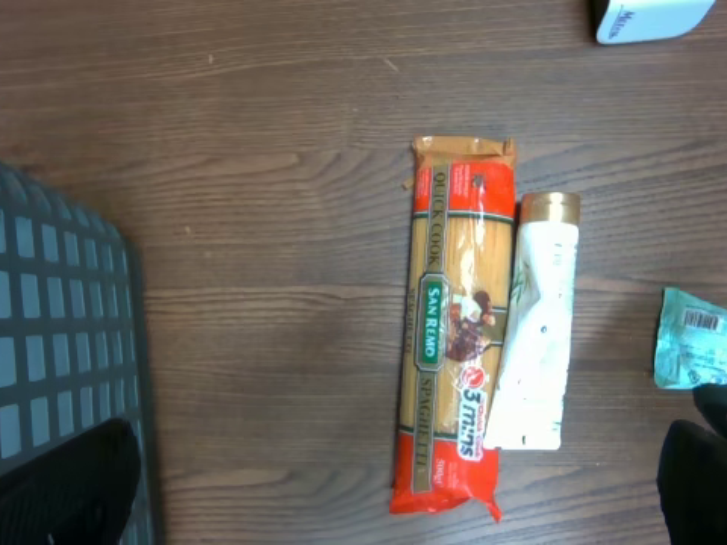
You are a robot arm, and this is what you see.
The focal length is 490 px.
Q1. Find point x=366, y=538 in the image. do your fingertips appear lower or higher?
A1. Higher

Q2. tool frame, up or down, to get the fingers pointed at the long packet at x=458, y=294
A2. down

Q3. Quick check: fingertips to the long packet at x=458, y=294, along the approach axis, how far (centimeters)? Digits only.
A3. 28.3

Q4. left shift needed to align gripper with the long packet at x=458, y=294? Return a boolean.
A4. False

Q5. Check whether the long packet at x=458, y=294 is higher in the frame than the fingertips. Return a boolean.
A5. True

